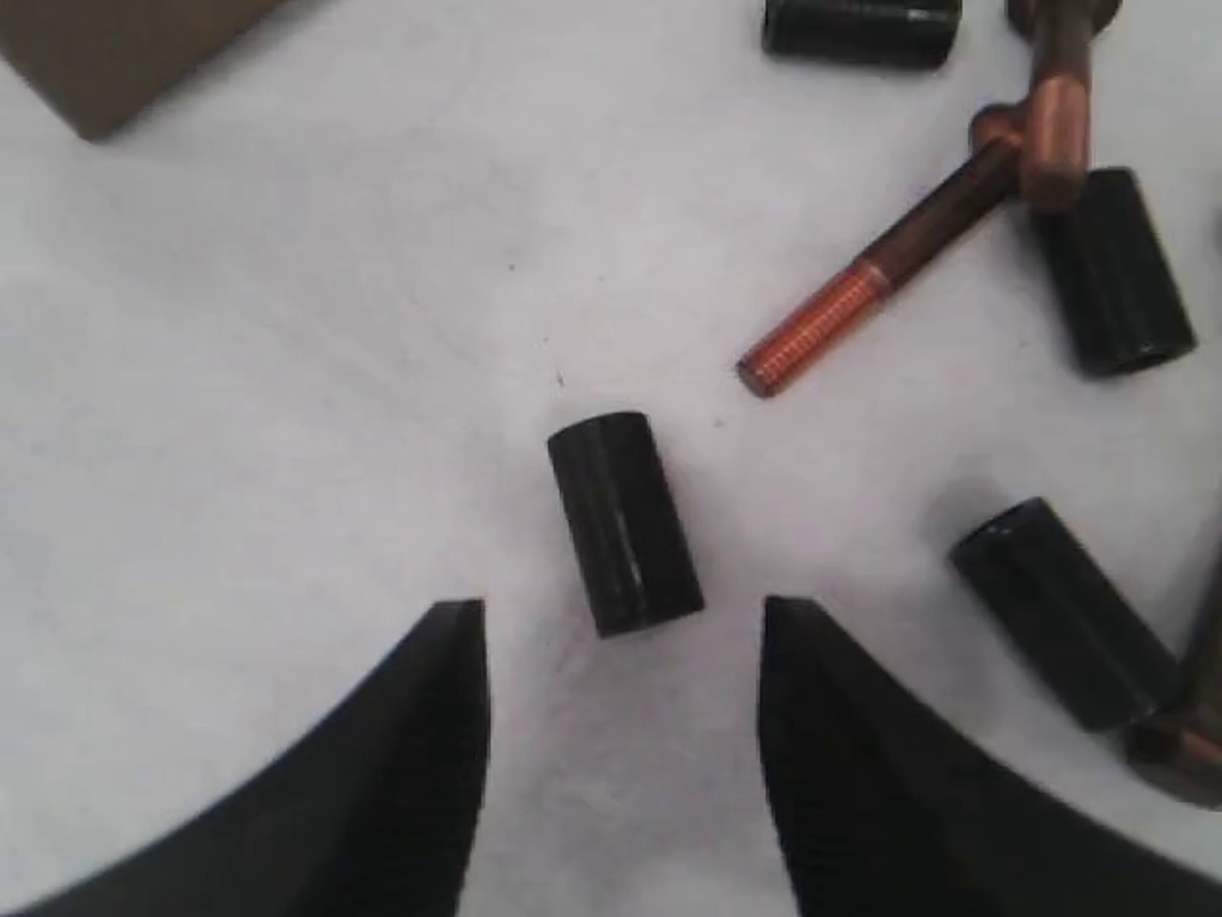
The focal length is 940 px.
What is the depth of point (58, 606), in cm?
16.4
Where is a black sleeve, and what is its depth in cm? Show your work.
Location: (627, 520)
Endpoints: (594, 417), (652, 625)
Apparent size = √((652 - 594)² + (625 - 417)²) = 216 px
Actual size ≈ 3.6 cm
Depth = focal length × actual size / apparent size = 940 × 3.6 / 216 = 15.7 cm
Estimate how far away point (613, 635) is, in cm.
15.3
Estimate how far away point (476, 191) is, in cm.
18.7
